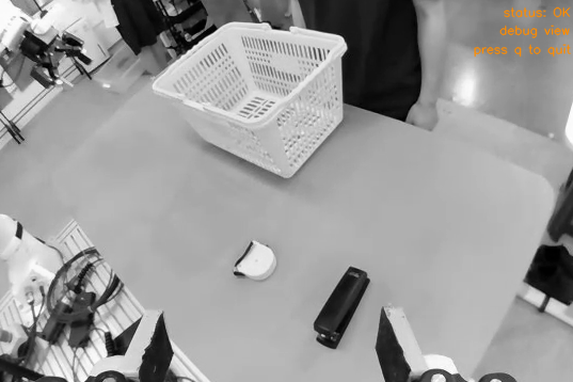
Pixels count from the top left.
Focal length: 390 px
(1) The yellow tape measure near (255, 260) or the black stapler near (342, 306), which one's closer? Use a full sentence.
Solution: Of the black stapler near (342, 306) and the yellow tape measure near (255, 260), nearest the camera position is the black stapler.
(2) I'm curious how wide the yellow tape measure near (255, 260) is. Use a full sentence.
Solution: The real-world width of the yellow tape measure near (255, 260) is close to 63 millimetres.
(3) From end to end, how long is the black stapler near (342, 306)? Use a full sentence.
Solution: The object referred to as the black stapler near (342, 306) is roughly 120 millimetres long.
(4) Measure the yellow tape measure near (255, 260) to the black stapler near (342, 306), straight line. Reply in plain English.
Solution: Straight-line distance, the yellow tape measure near (255, 260) to the black stapler near (342, 306): 172 millimetres.
